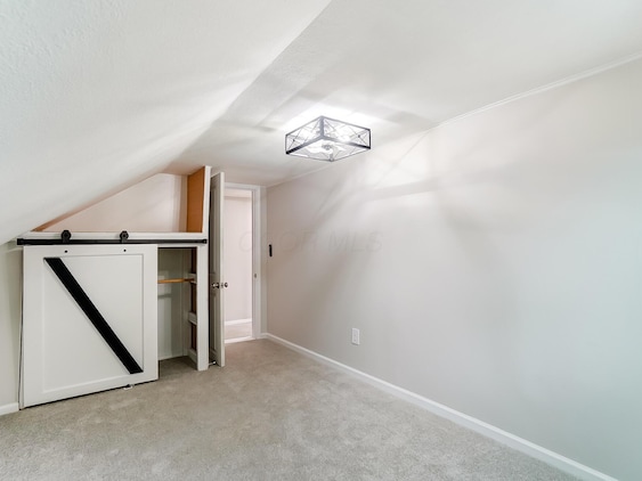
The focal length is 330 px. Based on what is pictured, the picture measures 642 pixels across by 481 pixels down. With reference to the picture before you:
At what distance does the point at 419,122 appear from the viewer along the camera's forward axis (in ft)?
7.93

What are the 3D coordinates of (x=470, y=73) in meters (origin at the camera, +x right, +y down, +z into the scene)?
(0.77, -0.86, 1.75)

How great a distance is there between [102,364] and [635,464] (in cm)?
351

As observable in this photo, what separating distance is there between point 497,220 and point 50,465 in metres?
2.97

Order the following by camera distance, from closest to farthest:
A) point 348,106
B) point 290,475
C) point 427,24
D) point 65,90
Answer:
point 65,90, point 427,24, point 290,475, point 348,106

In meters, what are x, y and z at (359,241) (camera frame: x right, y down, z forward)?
(0.36, 0.01, 3.13)

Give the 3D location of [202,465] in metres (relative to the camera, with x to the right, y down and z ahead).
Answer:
(-0.66, 1.25, 1.82)

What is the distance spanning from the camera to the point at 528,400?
200cm

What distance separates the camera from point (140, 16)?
1.88 feet

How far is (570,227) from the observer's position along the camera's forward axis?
186 cm

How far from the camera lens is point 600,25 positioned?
4.60ft

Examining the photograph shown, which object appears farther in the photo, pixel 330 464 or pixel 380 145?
pixel 380 145

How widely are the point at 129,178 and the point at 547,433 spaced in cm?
338

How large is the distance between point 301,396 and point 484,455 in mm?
1340

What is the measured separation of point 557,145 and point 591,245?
1.90 ft

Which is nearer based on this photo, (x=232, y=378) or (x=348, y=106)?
(x=348, y=106)

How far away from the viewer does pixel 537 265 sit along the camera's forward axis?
1.98 metres

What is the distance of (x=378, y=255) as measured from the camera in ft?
9.66

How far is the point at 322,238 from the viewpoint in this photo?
11.8 ft

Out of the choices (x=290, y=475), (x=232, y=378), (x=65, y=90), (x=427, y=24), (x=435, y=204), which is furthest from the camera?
(x=232, y=378)

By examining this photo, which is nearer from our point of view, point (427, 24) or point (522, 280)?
point (427, 24)

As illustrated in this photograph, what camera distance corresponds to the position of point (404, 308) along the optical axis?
272 cm

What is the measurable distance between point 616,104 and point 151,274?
3.44 metres
